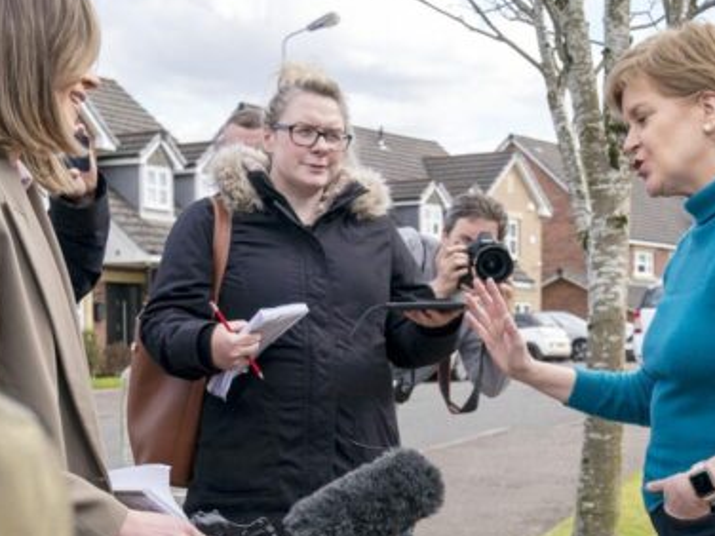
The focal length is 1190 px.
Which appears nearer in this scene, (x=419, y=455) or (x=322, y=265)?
(x=419, y=455)

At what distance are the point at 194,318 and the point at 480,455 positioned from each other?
29.5ft

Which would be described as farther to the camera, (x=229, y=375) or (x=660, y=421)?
(x=229, y=375)

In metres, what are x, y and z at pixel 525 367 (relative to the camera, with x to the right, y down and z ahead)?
(0.44, 0.26, 3.17)

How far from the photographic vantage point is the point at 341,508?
9.47ft

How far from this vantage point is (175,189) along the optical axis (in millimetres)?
38282

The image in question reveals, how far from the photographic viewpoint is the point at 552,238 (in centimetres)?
5740

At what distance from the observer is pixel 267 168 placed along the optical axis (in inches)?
151

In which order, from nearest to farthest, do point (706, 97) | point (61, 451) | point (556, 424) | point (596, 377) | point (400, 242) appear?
point (61, 451), point (706, 97), point (596, 377), point (400, 242), point (556, 424)

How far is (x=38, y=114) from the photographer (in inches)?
85.8

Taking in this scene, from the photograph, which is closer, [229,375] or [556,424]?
[229,375]

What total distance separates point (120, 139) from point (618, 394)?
113 feet

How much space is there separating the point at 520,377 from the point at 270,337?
2.25 feet

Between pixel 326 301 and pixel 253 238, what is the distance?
30 centimetres

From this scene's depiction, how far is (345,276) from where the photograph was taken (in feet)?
11.9

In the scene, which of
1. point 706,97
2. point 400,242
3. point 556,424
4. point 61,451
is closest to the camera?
point 61,451

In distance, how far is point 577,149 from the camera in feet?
19.3

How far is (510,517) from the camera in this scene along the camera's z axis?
8285 millimetres

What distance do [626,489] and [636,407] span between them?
5711mm

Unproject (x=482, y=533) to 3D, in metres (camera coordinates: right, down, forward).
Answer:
(0.80, 1.71, 7.69)

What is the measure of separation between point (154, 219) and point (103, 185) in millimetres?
33211

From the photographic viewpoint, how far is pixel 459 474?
10732mm

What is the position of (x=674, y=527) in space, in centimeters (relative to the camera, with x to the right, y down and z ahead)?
(70, 57, 265)
